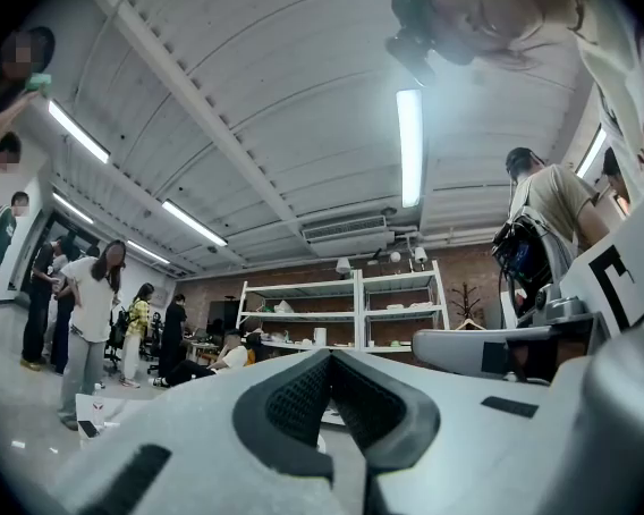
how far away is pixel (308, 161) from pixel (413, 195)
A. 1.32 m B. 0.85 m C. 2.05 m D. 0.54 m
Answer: A
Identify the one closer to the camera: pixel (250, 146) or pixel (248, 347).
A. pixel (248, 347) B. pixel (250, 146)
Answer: B
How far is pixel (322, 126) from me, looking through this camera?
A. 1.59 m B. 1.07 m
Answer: A
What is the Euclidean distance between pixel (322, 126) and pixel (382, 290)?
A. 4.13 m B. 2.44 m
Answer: B
